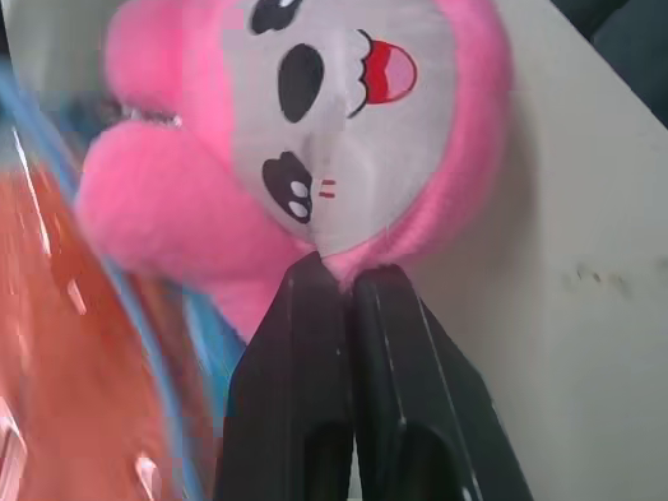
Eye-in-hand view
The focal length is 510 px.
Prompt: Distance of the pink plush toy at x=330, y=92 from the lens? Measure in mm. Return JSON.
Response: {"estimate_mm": 98}

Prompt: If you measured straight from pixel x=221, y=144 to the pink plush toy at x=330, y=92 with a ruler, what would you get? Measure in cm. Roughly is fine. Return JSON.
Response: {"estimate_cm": 3}

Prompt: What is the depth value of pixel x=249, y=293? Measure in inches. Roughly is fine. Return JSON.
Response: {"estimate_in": 4}

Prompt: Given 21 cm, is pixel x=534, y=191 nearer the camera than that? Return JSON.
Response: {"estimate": true}

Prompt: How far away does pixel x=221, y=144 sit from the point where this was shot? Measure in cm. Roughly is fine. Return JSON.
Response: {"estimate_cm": 11}

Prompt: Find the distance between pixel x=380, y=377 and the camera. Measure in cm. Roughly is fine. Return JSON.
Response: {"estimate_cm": 6}

